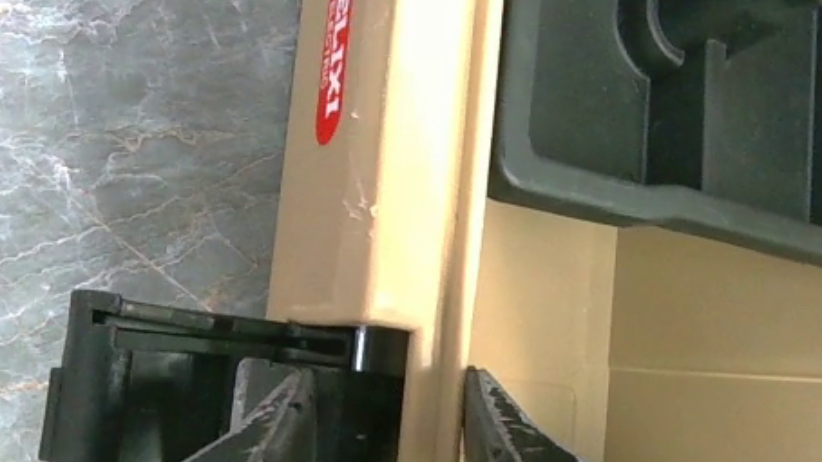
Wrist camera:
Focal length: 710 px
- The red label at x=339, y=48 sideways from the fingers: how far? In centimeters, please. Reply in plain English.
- Looks like 1.2cm left.
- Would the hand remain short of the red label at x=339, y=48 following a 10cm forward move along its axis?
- nope
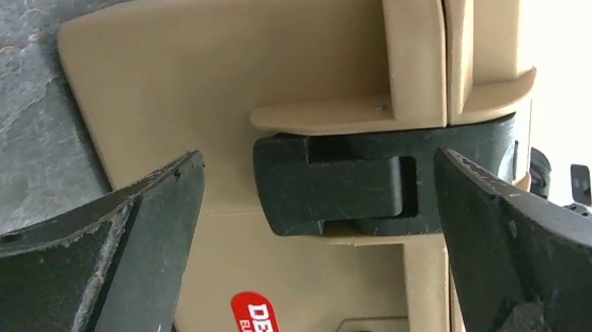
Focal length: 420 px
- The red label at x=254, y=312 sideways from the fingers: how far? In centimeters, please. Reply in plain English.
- Looks like 3.8cm left.
